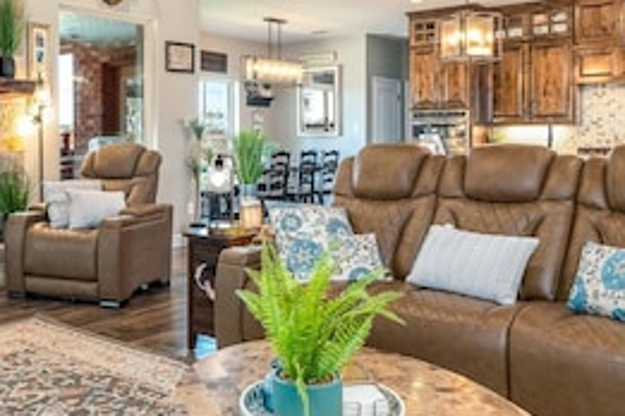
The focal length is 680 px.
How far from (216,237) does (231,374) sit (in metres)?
1.88

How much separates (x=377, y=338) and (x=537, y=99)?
5.87 meters

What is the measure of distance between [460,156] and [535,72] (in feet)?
15.9

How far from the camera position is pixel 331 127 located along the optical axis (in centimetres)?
1119

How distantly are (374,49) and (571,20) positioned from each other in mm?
3673

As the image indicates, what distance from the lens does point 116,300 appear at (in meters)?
4.62

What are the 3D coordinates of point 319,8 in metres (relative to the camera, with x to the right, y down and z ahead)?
(0.06, -2.48, 8.27)

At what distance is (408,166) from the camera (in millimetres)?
3698

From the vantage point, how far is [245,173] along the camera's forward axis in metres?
4.46

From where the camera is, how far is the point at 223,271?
335 centimetres

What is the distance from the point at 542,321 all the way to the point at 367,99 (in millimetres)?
8391

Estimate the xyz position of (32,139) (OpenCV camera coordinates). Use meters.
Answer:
(-2.48, -0.60, 5.69)

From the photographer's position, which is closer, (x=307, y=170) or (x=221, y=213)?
(x=221, y=213)

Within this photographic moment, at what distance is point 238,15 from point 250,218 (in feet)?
17.6

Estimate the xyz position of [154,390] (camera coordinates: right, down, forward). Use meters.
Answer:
(-0.74, 0.84, 3.15)

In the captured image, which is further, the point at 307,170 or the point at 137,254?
the point at 307,170

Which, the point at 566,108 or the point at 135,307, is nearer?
the point at 135,307

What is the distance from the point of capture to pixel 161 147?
675 centimetres

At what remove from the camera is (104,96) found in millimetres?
9778

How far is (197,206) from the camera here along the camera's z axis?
756cm

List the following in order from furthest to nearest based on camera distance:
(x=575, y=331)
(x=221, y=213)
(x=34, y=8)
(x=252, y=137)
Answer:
(x=221, y=213) > (x=34, y=8) > (x=252, y=137) > (x=575, y=331)

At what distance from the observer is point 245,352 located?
7.20 ft

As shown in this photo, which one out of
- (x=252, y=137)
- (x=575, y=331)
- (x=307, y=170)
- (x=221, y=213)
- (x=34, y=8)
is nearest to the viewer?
(x=575, y=331)
